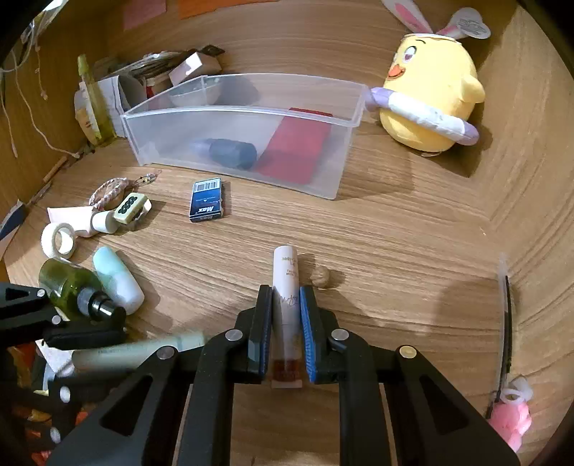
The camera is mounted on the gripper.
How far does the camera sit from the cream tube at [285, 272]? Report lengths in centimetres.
12.3 centimeters
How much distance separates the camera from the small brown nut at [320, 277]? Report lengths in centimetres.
13.3 centimeters
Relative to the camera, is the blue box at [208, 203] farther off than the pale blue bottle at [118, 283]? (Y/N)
Y
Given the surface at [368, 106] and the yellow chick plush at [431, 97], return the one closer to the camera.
the yellow chick plush at [431, 97]
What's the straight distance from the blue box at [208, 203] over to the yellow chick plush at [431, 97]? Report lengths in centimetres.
25.2 centimeters
